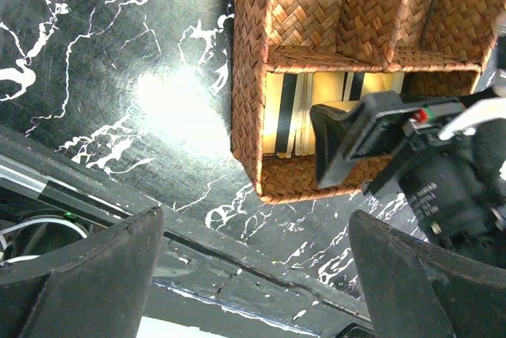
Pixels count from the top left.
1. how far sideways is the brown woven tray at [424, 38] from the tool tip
Right: 16.5 centimetres
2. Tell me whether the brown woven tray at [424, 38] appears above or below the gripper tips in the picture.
Above
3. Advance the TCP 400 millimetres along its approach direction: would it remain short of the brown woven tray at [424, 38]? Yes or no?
No
